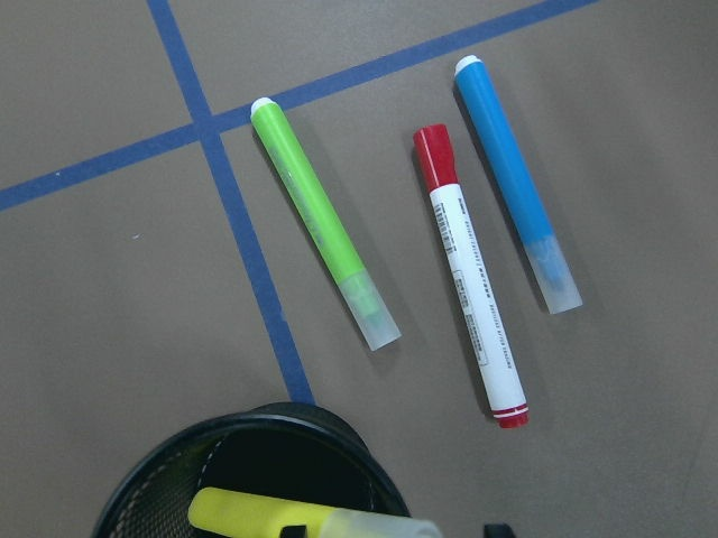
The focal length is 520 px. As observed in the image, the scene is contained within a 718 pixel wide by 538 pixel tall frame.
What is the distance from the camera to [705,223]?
0.257 meters

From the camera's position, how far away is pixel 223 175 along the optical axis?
25.7 centimetres

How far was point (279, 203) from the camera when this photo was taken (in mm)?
255

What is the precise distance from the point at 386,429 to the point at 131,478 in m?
0.119

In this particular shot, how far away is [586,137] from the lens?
264 millimetres

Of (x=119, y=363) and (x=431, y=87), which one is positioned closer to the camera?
(x=119, y=363)

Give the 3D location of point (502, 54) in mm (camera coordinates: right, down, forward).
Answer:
(74, -113, 271)

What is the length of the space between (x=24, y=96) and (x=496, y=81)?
24.1 cm

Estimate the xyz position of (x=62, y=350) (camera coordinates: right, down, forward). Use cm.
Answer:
(-13.8, 3.7, 24.1)

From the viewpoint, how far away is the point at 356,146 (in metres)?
0.261

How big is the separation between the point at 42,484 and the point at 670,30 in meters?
0.382

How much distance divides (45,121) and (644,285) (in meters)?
0.306

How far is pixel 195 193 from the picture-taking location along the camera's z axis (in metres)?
0.255

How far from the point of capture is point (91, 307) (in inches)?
9.63

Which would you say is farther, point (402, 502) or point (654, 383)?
point (654, 383)

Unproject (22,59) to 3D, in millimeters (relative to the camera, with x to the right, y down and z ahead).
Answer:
(-173, -109, 266)

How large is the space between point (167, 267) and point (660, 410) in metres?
0.240

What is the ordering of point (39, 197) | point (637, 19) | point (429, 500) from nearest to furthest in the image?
1. point (429, 500)
2. point (39, 197)
3. point (637, 19)

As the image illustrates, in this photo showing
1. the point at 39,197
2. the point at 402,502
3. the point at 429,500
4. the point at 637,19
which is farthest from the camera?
the point at 637,19

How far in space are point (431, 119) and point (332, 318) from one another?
0.370 feet

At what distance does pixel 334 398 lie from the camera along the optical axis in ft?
0.785

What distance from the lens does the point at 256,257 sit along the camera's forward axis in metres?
0.250
